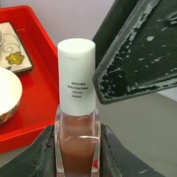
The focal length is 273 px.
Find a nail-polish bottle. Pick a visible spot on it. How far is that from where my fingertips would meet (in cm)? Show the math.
Where the fingertips would meet: pixel (78, 131), depth ≈ 14.9 cm
Nail-polish bottle: pixel (76, 152), depth ≈ 11.6 cm
Ahead = object depth - fingertip depth = 11.6 - 14.9 = -3.3 cm
Right of the fingertips ≈ -0.1 cm
Down from the fingertips ≈ 0.5 cm
Total distance = √(ahead² + right² + down²) = √((-3.3)² + (-0.1)² + 0.5²) = 3.3 cm
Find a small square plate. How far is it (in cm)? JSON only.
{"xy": [16, 56], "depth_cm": 73.6}
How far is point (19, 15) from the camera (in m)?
0.822
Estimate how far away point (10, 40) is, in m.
0.770
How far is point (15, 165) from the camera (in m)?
0.091
